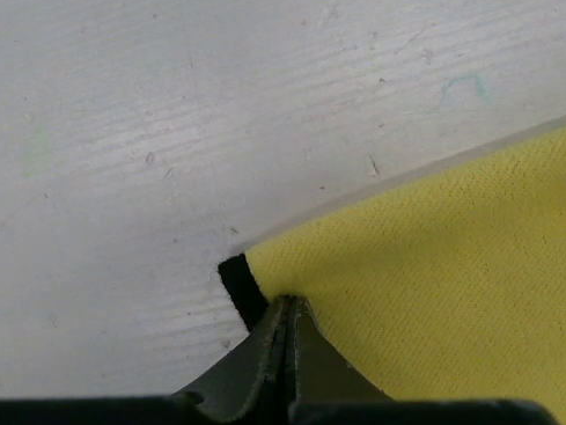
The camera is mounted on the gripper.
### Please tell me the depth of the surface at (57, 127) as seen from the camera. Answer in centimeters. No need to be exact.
15 cm

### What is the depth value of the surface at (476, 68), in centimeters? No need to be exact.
14 cm

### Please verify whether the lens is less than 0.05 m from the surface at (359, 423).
Yes

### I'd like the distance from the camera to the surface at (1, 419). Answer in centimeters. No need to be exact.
3 cm

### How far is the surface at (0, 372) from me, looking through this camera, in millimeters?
167 mm

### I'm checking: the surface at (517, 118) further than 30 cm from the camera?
No

